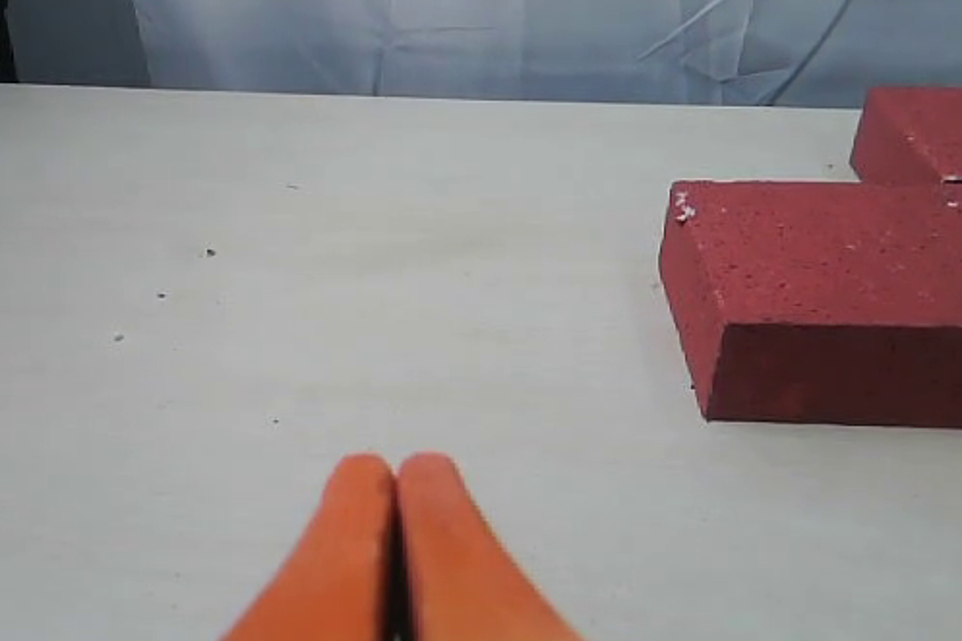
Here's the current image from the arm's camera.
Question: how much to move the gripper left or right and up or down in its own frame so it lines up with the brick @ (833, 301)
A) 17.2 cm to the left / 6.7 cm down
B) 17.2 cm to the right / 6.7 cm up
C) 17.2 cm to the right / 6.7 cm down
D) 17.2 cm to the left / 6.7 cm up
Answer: C

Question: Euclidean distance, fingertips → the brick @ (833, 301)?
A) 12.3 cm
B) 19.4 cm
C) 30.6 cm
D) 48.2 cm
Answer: C

